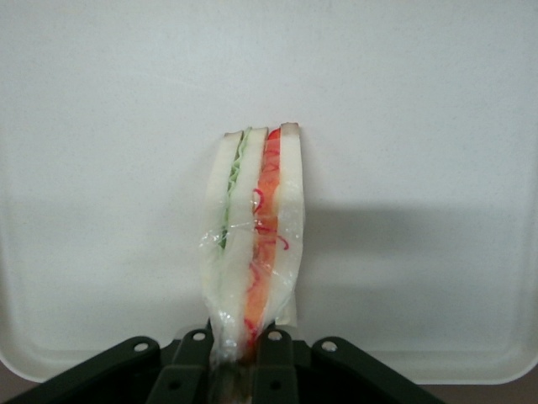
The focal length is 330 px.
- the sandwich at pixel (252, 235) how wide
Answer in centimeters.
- Approximately 4.6 centimeters.
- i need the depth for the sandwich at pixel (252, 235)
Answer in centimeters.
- Approximately 14.5 centimeters.
